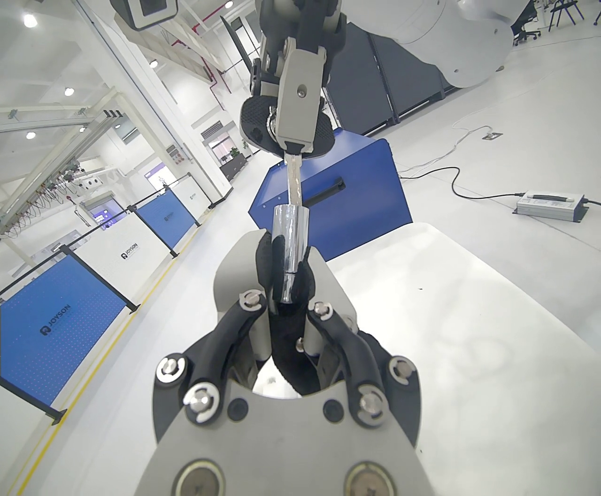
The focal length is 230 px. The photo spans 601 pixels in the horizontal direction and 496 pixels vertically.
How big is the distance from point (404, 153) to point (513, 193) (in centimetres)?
154.9

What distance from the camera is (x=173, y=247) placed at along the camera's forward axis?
4.501 metres

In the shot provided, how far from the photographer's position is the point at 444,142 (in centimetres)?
230.4

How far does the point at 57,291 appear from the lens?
7.827 ft

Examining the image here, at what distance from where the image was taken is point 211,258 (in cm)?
315.0

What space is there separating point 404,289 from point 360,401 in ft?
1.401

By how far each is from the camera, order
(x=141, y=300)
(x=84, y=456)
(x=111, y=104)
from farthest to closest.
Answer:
1. (x=111, y=104)
2. (x=141, y=300)
3. (x=84, y=456)

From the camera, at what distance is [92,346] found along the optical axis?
2485 mm

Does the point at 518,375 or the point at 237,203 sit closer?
the point at 518,375

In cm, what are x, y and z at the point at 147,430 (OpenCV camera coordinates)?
(-84.8, 107.5, 127.9)

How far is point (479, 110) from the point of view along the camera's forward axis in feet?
8.116

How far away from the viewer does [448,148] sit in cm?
214.6

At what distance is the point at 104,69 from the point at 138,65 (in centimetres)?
65.0

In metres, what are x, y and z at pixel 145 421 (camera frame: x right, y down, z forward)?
(-0.893, 1.068, 1.340)

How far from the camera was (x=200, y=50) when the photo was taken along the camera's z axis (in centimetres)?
539.1

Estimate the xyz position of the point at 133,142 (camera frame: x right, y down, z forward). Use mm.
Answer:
(-3913, -2790, 5517)

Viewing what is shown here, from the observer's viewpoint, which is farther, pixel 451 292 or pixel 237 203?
pixel 237 203

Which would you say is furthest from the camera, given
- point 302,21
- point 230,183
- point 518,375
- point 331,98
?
point 230,183

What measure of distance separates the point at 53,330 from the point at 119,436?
167.8 centimetres

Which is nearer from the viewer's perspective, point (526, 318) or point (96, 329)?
point (526, 318)

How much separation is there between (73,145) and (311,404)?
286.57 inches

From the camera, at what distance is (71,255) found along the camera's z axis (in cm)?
265.5

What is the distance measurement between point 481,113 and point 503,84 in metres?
0.963
